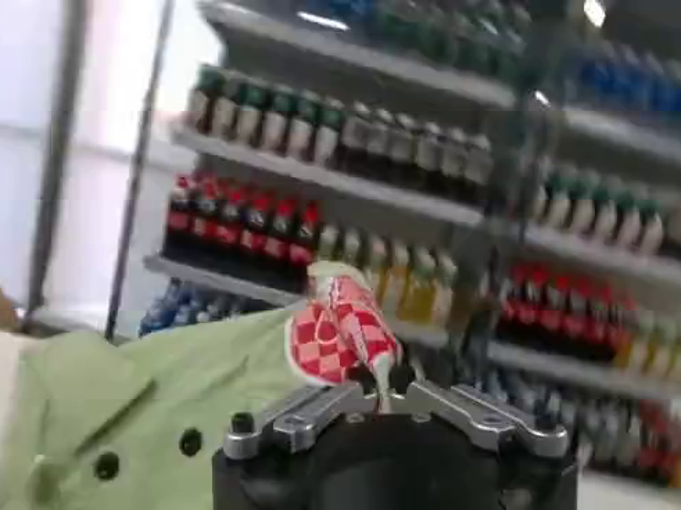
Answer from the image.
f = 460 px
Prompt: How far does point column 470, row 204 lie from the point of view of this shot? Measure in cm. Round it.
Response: 133

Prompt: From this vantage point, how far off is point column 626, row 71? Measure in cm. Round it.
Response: 127

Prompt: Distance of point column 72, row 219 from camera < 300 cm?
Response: yep

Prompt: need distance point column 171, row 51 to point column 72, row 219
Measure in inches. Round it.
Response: 32

